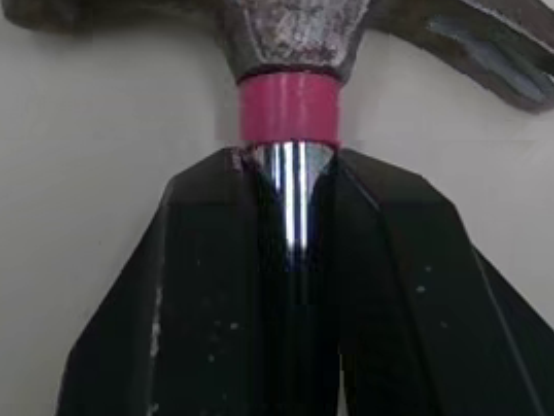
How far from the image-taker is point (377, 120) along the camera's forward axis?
0.349 feet

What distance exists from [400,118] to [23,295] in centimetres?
5.3

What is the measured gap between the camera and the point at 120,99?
10.1 cm

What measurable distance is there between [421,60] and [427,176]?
0.016m

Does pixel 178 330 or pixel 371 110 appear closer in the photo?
pixel 178 330

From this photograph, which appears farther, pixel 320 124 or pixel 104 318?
pixel 320 124

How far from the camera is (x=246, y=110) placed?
98 mm

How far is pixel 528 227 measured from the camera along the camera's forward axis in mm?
107

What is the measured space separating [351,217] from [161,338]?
0.030m

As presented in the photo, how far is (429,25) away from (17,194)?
57 millimetres

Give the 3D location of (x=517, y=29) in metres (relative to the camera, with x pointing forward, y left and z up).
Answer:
(0.102, -0.030, 0.023)

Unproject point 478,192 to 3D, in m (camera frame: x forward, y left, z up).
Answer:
(0.107, -0.026, 0.002)

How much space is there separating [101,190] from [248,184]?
0.021m

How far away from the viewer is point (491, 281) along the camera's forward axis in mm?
74

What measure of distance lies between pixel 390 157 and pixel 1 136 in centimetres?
5.0

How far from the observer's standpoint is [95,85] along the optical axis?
10.1cm

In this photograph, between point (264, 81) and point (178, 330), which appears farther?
point (264, 81)

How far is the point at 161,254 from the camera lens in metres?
0.071

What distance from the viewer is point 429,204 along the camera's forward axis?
3.10 inches

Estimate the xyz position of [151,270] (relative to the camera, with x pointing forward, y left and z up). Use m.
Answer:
(0.072, 0.011, -0.005)

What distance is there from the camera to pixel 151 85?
0.102m
